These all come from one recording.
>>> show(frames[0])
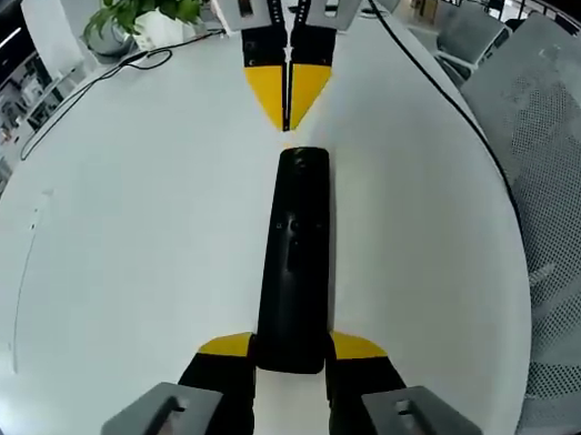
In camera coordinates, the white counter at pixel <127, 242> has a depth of 16.4 cm.
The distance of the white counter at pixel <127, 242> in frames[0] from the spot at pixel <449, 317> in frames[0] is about 25.1 cm.
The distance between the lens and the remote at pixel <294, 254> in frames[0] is 13.2 cm.
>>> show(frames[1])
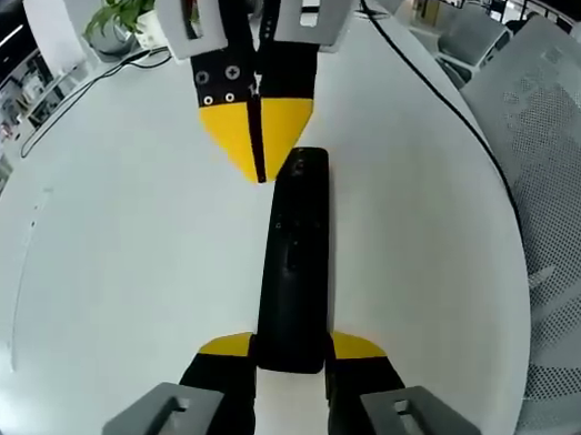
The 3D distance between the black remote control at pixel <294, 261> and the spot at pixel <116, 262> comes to 15.2 cm.
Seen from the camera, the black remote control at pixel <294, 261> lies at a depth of 13.5 cm.
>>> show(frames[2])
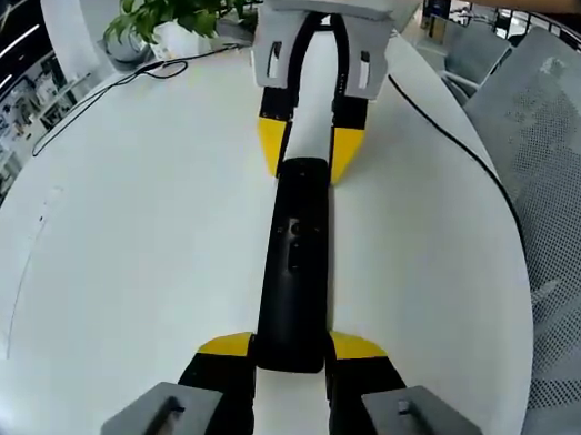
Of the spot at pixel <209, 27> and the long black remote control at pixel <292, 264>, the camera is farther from the spot at pixel <209, 27>.
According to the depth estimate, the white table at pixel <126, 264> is 16.2 cm from the camera.
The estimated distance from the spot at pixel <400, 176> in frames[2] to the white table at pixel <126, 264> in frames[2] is 24.9 cm.
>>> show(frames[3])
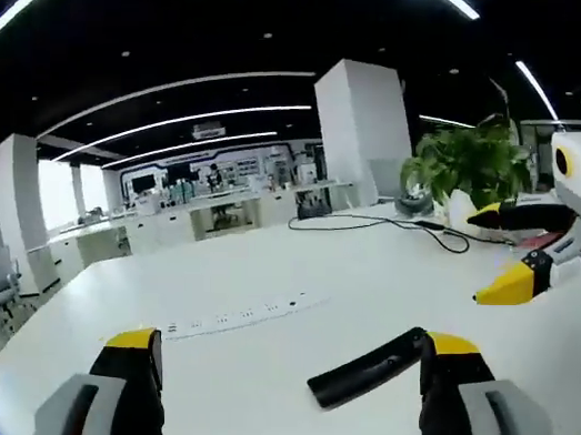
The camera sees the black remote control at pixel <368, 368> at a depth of 19.5 cm.
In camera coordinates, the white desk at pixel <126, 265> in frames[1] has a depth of 15.4 cm.
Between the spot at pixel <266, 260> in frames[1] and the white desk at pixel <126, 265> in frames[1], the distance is 12.0 cm.
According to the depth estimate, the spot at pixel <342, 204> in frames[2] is 17.7 cm from the camera.
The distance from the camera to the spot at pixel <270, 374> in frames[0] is 11.6 cm.
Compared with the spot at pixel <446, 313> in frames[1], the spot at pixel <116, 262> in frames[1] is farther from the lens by 3.5 cm.
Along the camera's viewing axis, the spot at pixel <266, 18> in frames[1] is 6.5 cm out.
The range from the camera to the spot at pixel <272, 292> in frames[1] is 12.9 cm.
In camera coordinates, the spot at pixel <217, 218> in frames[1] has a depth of 16.8 cm.
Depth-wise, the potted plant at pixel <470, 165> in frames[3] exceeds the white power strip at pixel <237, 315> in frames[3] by 7.4 cm.
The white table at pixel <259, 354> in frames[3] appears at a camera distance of 25.4 cm.
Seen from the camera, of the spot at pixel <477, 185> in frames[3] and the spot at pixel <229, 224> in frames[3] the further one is the spot at pixel <229, 224> in frames[3].
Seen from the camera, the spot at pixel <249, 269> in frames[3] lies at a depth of 53.1 cm.
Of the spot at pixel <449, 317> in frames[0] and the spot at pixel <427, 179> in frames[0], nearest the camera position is the spot at pixel <449, 317> in frames[0].
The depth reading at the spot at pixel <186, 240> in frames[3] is 235.1 cm.
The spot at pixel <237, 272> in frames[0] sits 14.7 cm from the camera.
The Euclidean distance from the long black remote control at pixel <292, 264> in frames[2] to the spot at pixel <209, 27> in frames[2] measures 55.3 cm.
